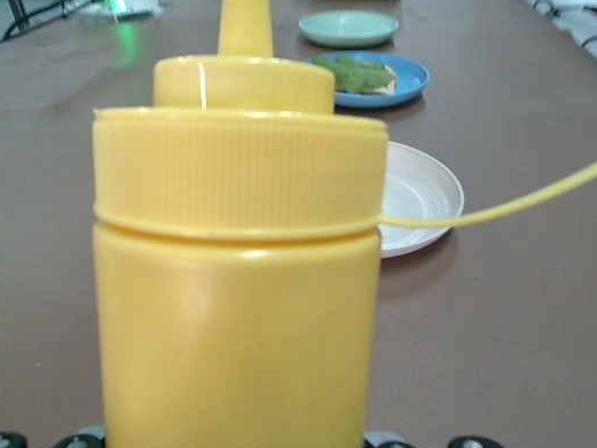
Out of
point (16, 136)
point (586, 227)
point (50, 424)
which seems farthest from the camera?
point (16, 136)

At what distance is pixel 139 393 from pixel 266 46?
67 mm

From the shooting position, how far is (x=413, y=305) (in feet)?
1.09

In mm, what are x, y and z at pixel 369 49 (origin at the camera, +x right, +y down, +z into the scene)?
(132, -325, 848)

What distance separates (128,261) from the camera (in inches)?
2.79

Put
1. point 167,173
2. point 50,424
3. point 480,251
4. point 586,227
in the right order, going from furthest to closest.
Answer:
point 586,227 > point 480,251 > point 50,424 > point 167,173

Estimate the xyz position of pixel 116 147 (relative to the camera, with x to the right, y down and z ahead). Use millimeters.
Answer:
(-29, -12, 70)

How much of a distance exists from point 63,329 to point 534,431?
0.32 meters

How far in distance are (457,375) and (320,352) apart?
242mm

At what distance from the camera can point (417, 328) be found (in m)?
0.32

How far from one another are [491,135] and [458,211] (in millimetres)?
210

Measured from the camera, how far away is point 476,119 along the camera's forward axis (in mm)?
599

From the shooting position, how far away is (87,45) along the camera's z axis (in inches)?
34.93

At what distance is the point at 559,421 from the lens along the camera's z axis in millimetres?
262

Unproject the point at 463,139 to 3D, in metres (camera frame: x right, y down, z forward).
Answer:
(0.200, -0.103, 0.553)

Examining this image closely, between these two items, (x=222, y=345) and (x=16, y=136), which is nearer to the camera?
(x=222, y=345)

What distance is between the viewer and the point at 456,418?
0.26 meters

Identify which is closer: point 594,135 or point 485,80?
point 594,135

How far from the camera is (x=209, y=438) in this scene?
0.241ft

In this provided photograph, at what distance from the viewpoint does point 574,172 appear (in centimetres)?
49.3

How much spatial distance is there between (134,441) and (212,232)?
4.4 centimetres

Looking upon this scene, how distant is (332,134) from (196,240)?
0.03 m

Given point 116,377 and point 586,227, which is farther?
point 586,227
